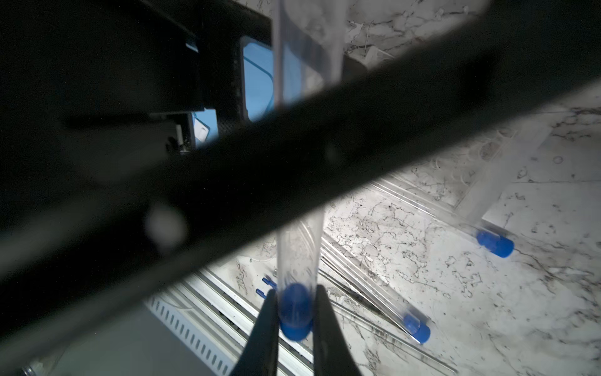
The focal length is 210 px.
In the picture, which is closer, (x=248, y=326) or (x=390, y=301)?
(x=390, y=301)

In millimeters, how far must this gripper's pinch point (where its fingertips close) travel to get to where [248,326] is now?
232

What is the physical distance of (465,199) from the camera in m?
0.185

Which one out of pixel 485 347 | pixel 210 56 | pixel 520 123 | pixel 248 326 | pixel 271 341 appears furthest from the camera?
pixel 248 326

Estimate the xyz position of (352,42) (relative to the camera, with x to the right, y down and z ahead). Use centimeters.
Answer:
(6.0, -12.7, 20.7)

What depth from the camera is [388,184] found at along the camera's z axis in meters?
0.205

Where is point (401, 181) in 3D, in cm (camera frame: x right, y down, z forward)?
(10.5, 0.1, 20.1)

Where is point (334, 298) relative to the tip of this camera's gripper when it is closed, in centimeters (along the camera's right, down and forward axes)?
(4.8, 7.2, 13.9)

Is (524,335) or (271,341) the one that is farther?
(524,335)

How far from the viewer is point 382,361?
221mm

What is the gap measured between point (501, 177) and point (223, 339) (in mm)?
363

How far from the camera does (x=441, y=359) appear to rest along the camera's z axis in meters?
0.201

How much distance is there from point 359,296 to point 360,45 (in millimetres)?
239

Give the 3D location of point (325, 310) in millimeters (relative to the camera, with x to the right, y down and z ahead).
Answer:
(12, 45, 78)

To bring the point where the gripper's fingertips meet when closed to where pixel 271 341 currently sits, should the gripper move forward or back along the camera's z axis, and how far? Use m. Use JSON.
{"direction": "back", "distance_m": 0.028}

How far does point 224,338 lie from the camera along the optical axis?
0.959 feet

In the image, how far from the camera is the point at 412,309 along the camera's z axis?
207mm

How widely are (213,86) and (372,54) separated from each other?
166 millimetres

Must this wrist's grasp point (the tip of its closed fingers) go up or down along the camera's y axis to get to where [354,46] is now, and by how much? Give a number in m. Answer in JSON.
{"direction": "up", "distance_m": 0.174}

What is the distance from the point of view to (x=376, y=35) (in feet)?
0.652

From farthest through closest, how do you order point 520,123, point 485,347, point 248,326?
point 248,326 → point 485,347 → point 520,123

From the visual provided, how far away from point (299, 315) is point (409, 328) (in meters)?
0.180

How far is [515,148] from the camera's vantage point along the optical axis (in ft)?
0.559

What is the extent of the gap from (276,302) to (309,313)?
13mm

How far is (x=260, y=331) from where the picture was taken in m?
0.069

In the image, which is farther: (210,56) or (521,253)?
(521,253)

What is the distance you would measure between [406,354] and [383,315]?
41 mm
